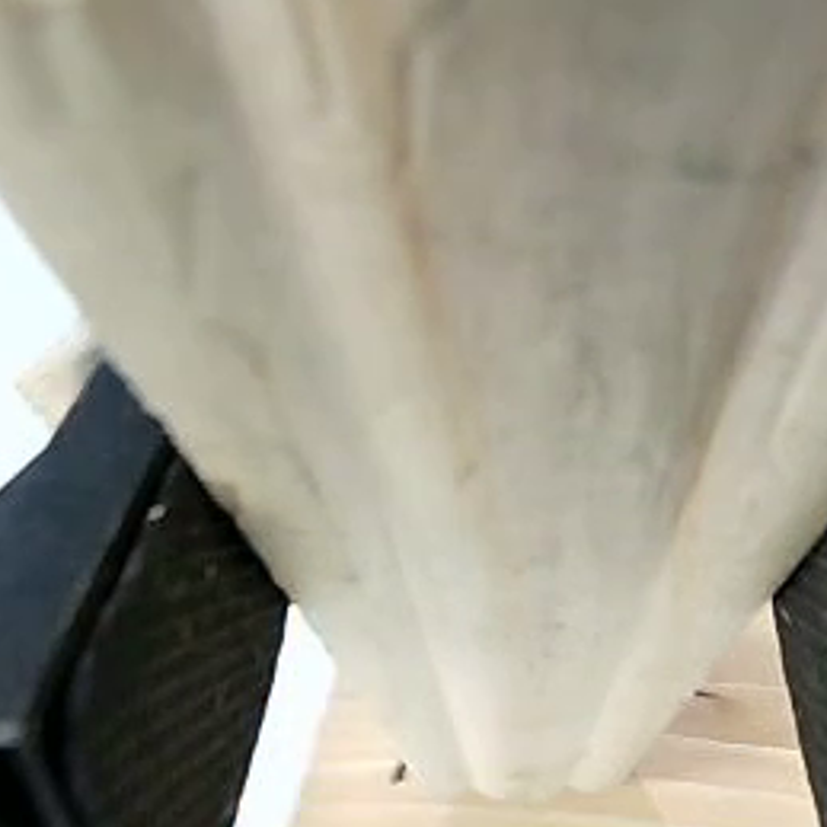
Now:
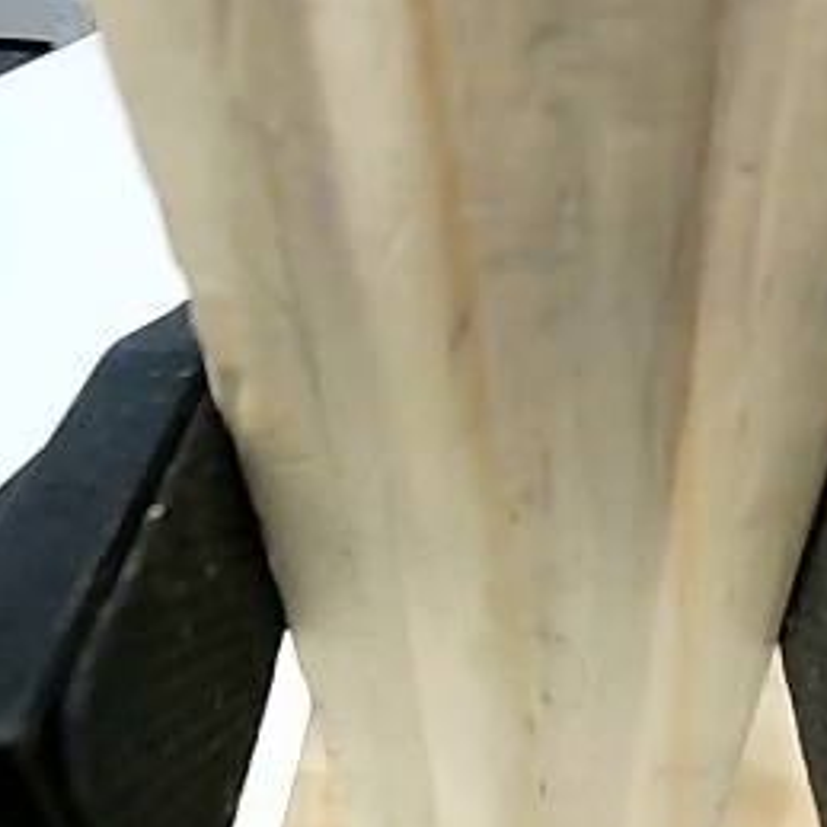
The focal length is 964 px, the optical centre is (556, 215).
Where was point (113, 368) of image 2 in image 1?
on the gripper
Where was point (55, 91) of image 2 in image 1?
out of view
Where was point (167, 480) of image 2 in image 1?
on the gripper
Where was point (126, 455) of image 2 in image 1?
on the gripper
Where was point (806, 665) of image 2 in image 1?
on the gripper
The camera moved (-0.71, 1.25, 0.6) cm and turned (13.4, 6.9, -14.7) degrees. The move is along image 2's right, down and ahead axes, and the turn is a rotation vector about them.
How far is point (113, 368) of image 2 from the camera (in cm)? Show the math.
In image 1: it moves with the camera, so can't triangulate
Depth by eye ≈ 7.2 cm
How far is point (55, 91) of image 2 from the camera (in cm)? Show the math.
In image 1: out of view, so can't triangulate
Depth by eye ≈ 60.7 cm
